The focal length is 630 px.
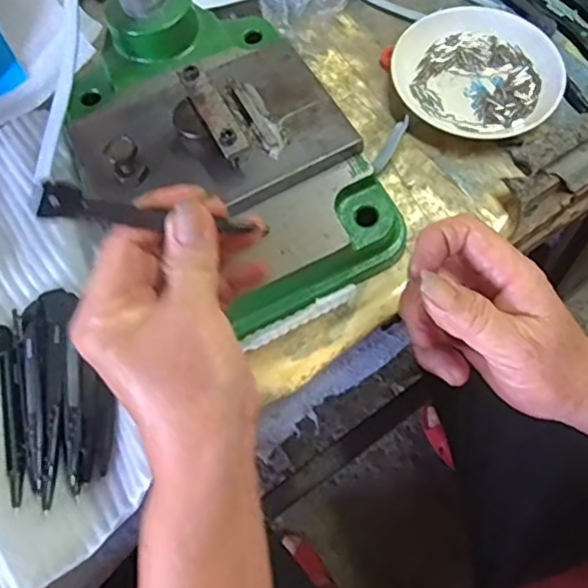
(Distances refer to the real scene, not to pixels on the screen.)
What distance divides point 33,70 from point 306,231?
0.24 meters

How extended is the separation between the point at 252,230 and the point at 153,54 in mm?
190

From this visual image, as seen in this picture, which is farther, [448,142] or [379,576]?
[379,576]

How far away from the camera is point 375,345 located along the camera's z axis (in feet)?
1.24

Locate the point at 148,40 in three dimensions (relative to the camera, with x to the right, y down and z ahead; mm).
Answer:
(-96, -170, 409)

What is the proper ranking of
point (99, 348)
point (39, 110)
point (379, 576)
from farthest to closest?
point (379, 576), point (39, 110), point (99, 348)

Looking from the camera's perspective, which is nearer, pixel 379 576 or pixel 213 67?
pixel 213 67

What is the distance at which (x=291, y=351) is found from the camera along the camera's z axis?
1.205 feet

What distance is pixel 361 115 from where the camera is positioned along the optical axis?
0.43 metres

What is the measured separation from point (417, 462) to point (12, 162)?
621 millimetres

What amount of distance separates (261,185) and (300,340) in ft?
0.30

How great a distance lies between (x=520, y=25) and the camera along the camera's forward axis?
423 millimetres

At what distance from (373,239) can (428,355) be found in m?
0.08

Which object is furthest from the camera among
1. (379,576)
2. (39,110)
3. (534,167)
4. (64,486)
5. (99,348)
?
(379,576)

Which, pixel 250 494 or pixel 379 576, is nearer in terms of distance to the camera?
pixel 250 494

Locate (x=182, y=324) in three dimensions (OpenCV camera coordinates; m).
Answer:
(-0.042, 0.010, 0.260)

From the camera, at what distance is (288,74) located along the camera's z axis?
0.38 m

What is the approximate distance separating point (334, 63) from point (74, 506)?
0.32 meters

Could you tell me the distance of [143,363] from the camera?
0.26 m

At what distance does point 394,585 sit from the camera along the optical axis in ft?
2.63

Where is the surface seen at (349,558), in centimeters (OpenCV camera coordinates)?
(7.2, 30.8, 82.0)

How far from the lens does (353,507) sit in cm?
84.2

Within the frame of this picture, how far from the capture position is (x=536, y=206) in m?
0.40
